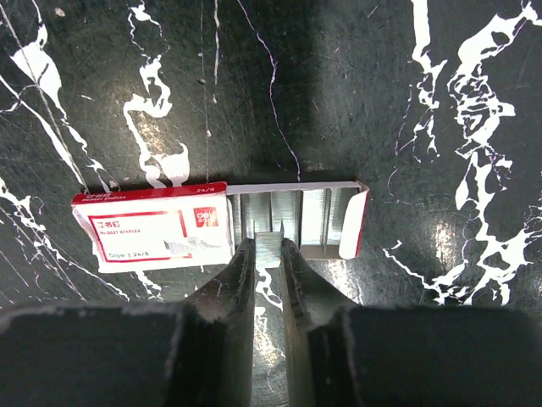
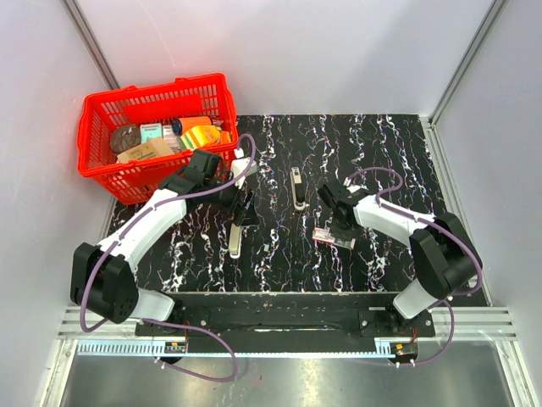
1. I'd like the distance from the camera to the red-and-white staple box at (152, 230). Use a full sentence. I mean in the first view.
The z-distance from the camera to the red-and-white staple box at (152, 230) is 15.1cm.
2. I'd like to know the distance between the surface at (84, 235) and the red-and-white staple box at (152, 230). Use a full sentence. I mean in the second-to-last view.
The segment joining the surface at (84, 235) and the red-and-white staple box at (152, 230) has a length of 4.1cm.
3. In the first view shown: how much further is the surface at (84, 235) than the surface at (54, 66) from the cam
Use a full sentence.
Depth-wise, the surface at (84, 235) exceeds the surface at (54, 66) by 3.8cm.
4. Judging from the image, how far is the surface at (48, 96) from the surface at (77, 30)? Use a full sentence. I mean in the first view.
The straight-line distance between the surface at (48, 96) and the surface at (77, 30) is 2.9cm.
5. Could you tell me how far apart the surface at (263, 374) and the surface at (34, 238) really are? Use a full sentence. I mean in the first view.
The straight-line distance between the surface at (263, 374) and the surface at (34, 238) is 16.2cm.
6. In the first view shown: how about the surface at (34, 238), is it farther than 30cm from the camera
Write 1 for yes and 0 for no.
0
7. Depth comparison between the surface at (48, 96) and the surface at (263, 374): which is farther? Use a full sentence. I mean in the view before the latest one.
Seen from the camera, of the surface at (48, 96) and the surface at (263, 374) the further one is the surface at (263, 374).
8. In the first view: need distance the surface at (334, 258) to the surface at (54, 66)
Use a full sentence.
The distance from the surface at (334, 258) to the surface at (54, 66) is 14.7cm.
